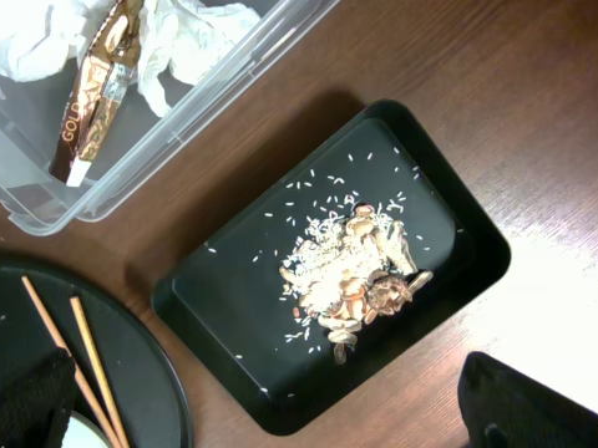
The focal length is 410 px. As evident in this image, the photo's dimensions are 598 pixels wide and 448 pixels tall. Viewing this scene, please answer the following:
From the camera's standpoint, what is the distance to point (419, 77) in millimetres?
370

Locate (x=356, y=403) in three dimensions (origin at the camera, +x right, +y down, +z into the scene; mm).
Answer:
(57, 181, 411)

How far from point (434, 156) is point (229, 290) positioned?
0.218 m

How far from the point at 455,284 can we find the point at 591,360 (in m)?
0.168

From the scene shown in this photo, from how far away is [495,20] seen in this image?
369 mm

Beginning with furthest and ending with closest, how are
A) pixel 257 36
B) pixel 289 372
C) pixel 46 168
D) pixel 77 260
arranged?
pixel 289 372 → pixel 77 260 → pixel 46 168 → pixel 257 36

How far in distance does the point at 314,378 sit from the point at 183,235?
0.619 ft

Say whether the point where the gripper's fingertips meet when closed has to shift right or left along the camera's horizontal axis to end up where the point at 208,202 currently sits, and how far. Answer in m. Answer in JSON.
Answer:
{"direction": "left", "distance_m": 0.076}

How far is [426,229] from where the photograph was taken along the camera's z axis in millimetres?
386

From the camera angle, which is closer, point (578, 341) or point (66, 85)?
point (66, 85)

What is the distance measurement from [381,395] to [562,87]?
334 mm

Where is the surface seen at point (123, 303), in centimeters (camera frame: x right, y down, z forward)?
(-16.9, 7.7, 37.7)

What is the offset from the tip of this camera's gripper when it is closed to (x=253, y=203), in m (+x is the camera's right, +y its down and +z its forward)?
(-0.033, -0.053, 0.266)

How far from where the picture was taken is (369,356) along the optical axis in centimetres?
38.8

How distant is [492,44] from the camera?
1.219ft

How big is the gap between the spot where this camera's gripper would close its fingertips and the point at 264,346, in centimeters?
31.1

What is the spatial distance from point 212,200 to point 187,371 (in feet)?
0.563

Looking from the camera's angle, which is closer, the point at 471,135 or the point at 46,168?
the point at 46,168

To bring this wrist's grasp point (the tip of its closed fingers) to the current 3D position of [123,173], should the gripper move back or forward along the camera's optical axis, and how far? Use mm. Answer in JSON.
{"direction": "forward", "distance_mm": 189}

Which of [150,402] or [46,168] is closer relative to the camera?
[46,168]

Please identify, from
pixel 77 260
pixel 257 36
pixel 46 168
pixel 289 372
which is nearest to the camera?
pixel 257 36

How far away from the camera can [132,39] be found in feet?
1.016

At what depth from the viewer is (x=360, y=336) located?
39.3cm

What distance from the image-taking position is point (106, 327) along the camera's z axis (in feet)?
1.229

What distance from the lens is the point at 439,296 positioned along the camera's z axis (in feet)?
1.271

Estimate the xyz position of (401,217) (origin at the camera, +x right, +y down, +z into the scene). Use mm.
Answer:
(94, -6, 383)

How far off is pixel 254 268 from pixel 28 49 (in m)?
0.264
